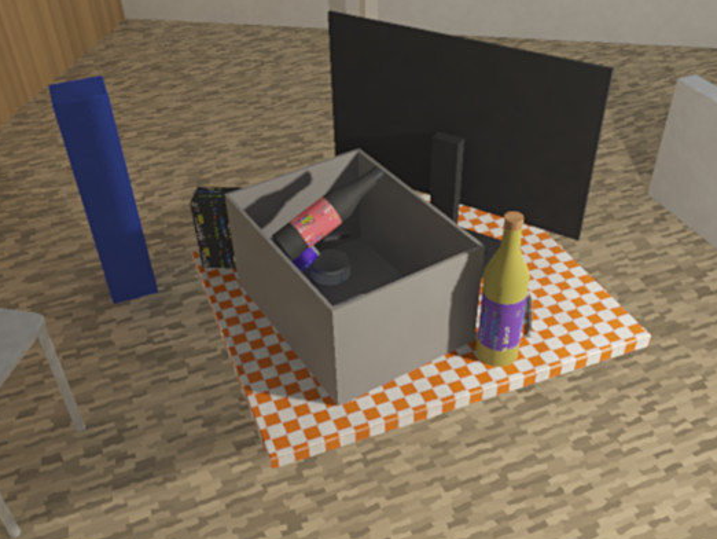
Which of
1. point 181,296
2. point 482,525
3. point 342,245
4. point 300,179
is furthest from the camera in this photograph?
point 181,296

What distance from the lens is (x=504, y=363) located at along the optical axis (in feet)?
4.510

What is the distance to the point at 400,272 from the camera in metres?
1.588

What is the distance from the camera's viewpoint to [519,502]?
2.120m

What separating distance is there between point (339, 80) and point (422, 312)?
53.9 centimetres

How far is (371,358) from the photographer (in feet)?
4.236

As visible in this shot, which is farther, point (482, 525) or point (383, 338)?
point (482, 525)

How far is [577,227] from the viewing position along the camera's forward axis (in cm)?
143.6

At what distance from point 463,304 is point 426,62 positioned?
17.77 inches

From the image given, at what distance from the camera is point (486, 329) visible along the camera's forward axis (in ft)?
4.387

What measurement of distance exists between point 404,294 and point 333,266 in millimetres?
338

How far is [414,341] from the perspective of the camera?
133.2 centimetres

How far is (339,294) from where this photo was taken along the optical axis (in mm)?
1541

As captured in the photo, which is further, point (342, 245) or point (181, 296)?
point (181, 296)

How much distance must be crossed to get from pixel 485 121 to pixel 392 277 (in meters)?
0.369

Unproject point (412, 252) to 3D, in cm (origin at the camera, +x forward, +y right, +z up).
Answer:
(151.0, 10.7, 3.4)

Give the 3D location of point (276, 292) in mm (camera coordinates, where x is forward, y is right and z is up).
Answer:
(1383, -148, -41)
